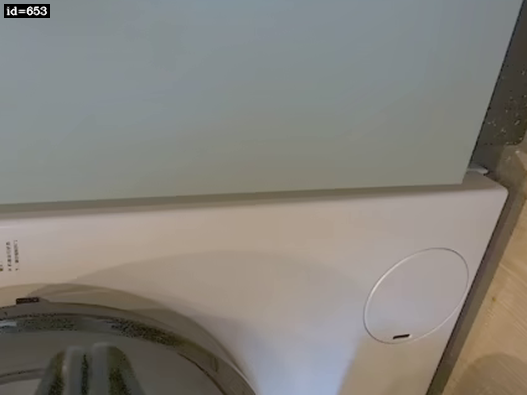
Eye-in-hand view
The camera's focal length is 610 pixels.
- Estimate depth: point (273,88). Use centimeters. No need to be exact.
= 51
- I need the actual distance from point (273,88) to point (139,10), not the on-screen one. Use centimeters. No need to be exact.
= 12
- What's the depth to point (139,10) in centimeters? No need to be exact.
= 45
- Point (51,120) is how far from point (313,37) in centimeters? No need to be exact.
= 21
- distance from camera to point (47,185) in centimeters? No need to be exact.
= 47
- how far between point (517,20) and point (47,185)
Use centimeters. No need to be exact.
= 41
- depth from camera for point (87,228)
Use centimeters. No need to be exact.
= 49
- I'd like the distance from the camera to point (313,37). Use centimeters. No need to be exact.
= 51
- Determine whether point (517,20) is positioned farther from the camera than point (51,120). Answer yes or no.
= yes
